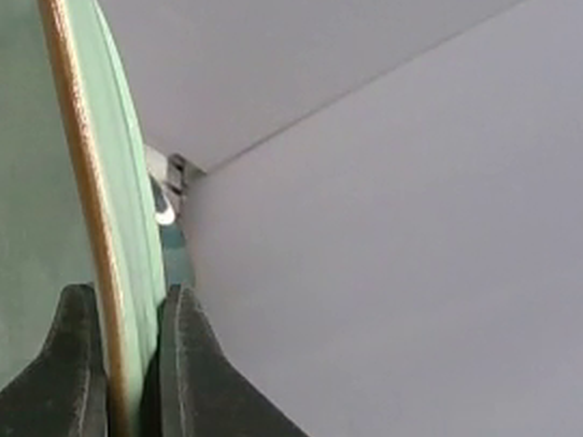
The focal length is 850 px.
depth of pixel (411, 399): 580 millimeters
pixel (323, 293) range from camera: 671 millimeters
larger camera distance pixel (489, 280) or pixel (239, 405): Pixel (489, 280)
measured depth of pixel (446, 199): 643 millimeters
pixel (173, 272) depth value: 693 millimeters
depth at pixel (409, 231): 649 millimeters
